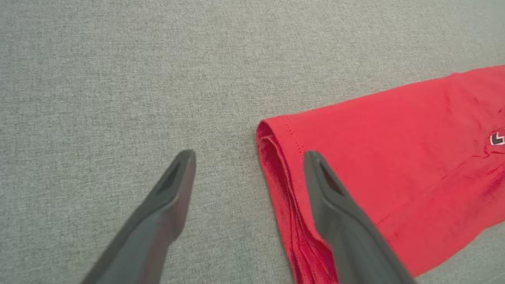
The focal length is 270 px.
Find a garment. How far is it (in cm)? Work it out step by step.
Position in the image: (445, 155)
Endpoints: (422, 82), (463, 247)
Span in the image = √((463 − 422)² + (247 − 82)²) = 170 px
Physical span ≈ 14.9 cm
Depth = focal length × physical span ÷ span in the image = 270 × 14.9 ÷ 170 = 23.7 cm
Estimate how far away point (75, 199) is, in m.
0.16
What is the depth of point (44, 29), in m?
0.19
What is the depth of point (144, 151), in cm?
17.7
